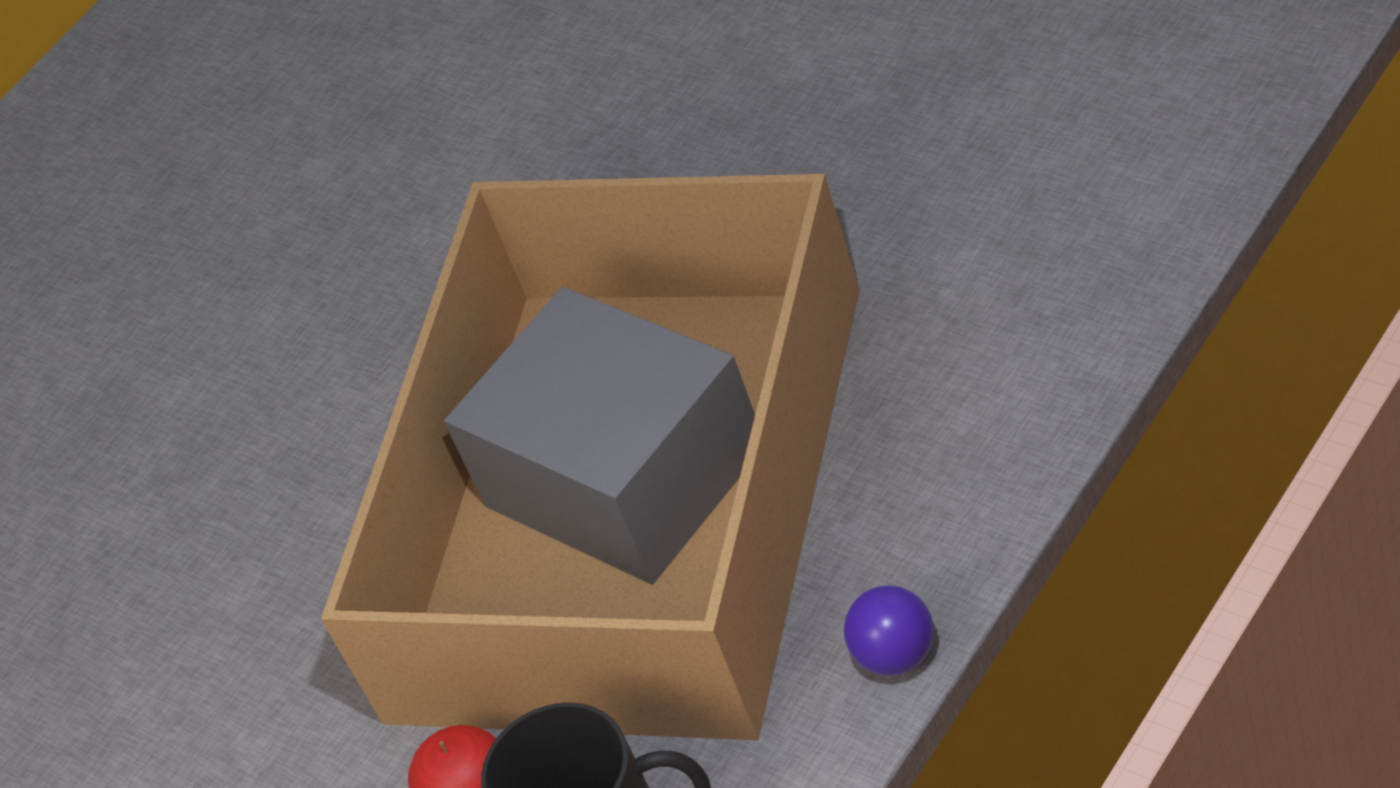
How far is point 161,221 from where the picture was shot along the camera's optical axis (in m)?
2.244

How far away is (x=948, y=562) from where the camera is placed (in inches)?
72.15

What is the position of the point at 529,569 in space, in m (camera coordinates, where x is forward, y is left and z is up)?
(1.912, 0.116, -0.119)

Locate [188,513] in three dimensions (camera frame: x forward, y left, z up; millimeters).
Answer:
(2029, 369, -86)

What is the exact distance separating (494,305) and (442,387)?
4.32 inches

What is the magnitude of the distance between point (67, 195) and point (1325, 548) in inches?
47.66

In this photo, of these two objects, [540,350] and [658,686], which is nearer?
[658,686]

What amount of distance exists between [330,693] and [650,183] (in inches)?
16.27

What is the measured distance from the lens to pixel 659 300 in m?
2.047

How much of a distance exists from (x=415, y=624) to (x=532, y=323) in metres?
0.265

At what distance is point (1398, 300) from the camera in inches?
117.47

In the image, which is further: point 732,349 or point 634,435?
point 732,349

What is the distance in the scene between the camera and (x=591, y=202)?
1.983 metres

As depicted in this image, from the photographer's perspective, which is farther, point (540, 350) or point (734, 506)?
point (540, 350)

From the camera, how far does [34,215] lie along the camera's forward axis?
228.8cm

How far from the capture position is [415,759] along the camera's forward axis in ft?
5.792

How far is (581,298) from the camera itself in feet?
6.333
